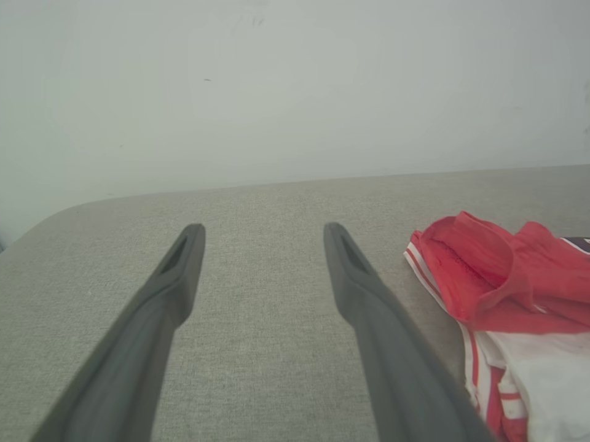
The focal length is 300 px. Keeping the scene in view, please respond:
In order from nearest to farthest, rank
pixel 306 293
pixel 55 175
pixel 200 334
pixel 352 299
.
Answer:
pixel 352 299 → pixel 200 334 → pixel 306 293 → pixel 55 175

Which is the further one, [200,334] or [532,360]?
[200,334]

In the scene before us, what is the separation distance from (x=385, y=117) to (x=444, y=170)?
0.20 m

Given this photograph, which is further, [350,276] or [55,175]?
[55,175]

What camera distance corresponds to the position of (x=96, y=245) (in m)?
0.36

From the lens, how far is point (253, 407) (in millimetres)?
203

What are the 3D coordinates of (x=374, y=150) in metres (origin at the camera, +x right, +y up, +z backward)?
(0.179, 0.159, -0.681)

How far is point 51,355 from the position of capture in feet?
0.76

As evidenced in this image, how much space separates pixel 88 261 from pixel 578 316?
45.7cm

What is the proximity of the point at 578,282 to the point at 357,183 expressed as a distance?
1.034 ft

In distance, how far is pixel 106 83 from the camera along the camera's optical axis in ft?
1.83

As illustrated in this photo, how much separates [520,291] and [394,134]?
51.8 cm

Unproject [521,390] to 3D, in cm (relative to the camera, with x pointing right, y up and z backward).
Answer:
(13.4, -10.1, -18.2)

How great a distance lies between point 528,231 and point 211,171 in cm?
58.2

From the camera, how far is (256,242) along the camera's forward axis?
13.76 inches

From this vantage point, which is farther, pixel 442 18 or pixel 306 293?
pixel 442 18

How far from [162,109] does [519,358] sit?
66.0 cm

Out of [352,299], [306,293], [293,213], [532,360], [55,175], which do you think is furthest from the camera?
[55,175]

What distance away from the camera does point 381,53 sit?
0.58 meters

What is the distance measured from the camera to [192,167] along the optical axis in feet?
2.19

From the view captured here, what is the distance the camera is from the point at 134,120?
603mm

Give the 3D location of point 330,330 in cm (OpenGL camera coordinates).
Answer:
(2.9, -8.9, -24.8)

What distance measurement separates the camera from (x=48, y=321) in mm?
262
